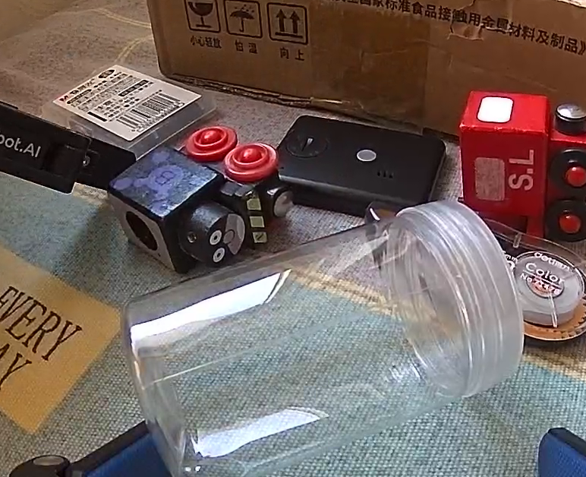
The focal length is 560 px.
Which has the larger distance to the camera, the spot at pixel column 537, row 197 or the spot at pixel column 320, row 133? The spot at pixel column 320, row 133
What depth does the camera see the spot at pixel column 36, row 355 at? Roughly 17.8 centimeters
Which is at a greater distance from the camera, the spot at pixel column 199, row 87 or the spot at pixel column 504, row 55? The spot at pixel column 199, row 87
